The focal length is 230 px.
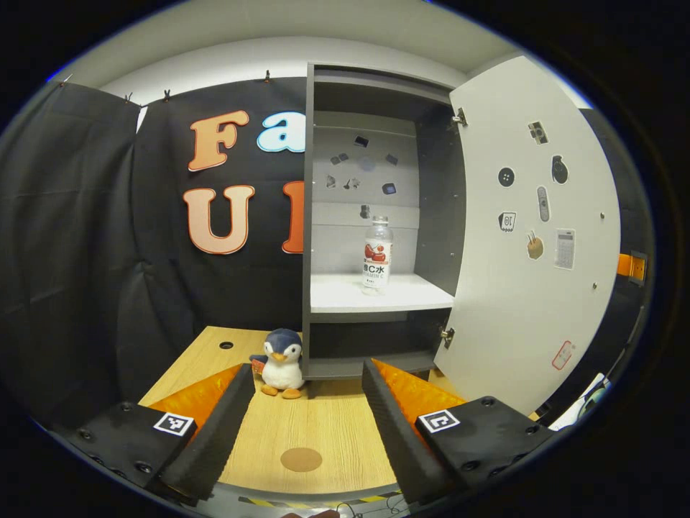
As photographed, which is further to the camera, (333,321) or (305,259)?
(333,321)

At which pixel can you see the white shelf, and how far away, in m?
[378, 295], 0.542 m

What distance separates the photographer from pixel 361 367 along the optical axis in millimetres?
531

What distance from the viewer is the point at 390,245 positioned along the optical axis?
521 millimetres

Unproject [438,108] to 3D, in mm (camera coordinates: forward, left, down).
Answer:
(503, -299, -496)

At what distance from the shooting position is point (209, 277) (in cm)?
87.6

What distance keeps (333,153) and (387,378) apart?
0.731 meters

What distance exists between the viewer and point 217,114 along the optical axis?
73.2cm

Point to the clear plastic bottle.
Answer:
(376,252)

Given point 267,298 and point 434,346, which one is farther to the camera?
point 267,298

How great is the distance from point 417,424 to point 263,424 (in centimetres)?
56.6

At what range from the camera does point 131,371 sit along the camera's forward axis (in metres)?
0.582

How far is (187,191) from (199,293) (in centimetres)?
52.2

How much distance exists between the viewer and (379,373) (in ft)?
0.415

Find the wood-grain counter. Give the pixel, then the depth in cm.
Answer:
(306,424), 43.7 cm

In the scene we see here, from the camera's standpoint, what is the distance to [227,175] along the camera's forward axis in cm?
79.5

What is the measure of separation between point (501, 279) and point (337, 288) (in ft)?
1.262

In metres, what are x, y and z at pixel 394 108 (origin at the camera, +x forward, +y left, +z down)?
(0.582, -0.183, -0.539)

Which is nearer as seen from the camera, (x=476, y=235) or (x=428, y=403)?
(x=428, y=403)

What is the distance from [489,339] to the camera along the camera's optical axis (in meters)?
0.363

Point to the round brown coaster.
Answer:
(300,459)

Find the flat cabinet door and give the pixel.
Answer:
[529, 237]
